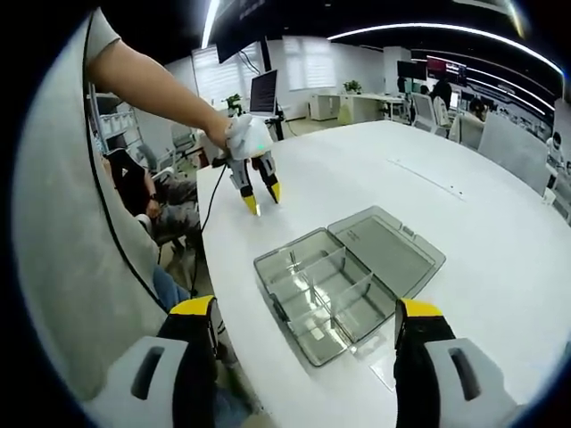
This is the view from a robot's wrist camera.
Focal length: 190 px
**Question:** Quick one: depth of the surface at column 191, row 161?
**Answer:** about 321.3 cm

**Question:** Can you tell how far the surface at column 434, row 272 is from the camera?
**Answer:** about 20.5 cm

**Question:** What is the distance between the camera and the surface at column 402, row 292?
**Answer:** about 20.8 cm

